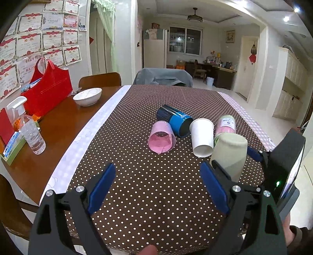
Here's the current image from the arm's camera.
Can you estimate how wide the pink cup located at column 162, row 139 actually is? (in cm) About 6.6 centimetres.
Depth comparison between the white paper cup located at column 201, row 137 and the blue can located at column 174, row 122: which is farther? The blue can, it's more distant.
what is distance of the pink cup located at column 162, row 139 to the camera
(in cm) 29.5 centimetres or so.
